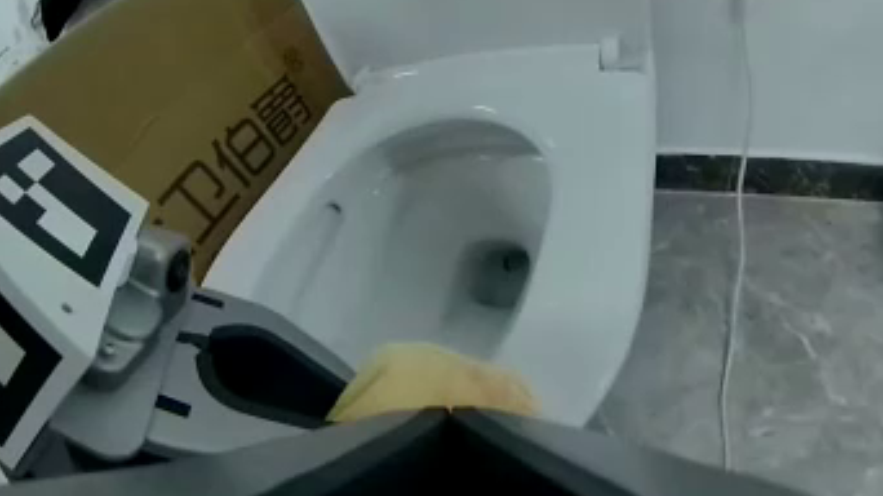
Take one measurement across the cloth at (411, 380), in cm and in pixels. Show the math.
Actual size ≈ 7.3 cm
Opposite edges: (350, 383), (515, 376)
Apparent size = √((515 - 350)² + (383 - 376)²) = 165 px
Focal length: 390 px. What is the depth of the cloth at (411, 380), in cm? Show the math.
Depth = focal length · actual size / apparent size = 390 · 7.3 / 165 = 17.3 cm
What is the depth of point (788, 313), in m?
0.492
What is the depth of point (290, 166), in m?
0.412
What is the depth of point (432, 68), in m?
0.411
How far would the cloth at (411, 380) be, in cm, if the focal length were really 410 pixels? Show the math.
Depth = focal length · actual size / apparent size = 410 · 7.3 / 165 = 18.1 cm
